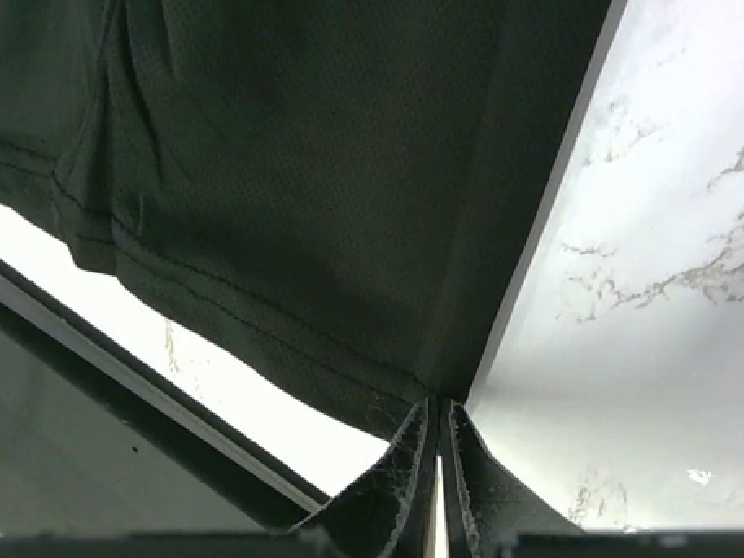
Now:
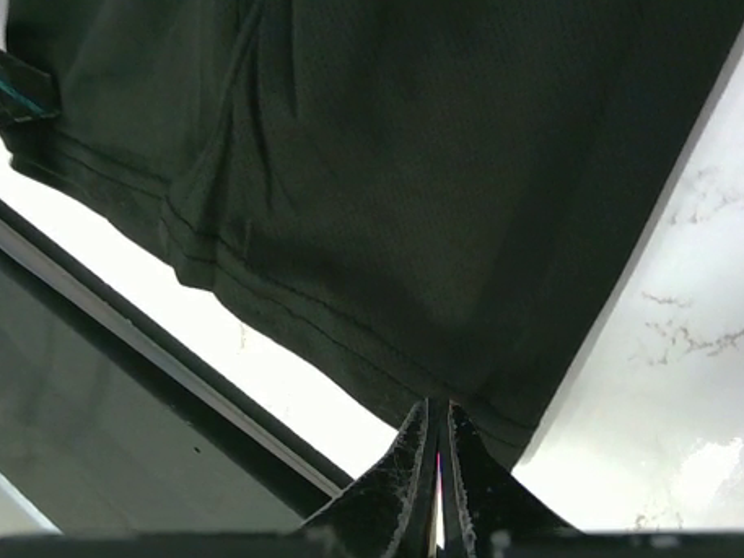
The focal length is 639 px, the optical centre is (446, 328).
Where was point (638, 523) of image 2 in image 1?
[582, 497]
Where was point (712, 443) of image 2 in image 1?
[650, 403]
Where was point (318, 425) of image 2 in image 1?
[251, 414]
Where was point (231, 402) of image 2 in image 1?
[164, 397]
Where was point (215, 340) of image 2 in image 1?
[141, 332]
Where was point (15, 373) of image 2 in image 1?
out of view
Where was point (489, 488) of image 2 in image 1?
on the gripper
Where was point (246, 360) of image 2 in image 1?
[173, 350]
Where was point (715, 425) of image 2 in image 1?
[651, 384]
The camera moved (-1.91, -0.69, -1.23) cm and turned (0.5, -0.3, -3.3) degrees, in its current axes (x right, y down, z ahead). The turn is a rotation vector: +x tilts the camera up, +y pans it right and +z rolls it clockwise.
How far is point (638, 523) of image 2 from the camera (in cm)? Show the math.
Match in image 1: (582, 497)
Lens distortion: small
Without the rotation = (582, 497) rotated by (-0.5, 0.3, 3.3) degrees = (576, 511)
Parallax in x = 576 - 638 = -62 px
Pixels from centre = 576 - 446 = 130 px
Depth = (focal length × move right - pixels from centre × move ahead) / parallax = (639 × (-1.91) - 130 × (-1.23)) / (-62) = (-1220.49 - (-159.9)) / (-62) = -1060.59 / (-62) = 17.1 cm
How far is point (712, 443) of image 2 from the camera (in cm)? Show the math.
Match in image 1: (650, 403)
Lens distortion: small
Without the rotation = (650, 403) rotated by (-0.5, 0.3, 3.3) degrees = (649, 421)
Parallax in x = 649 - 712 = -63 px
Pixels from centre = 649 - 446 = 203 px
Depth = (focal length × move right - pixels from centre × move ahead) / parallax = (639 × (-1.91) - 203 × (-1.23)) / (-63) = (-1220.49 - (-249.69)) / (-63) = -970.8 / (-63) = 15.4 cm
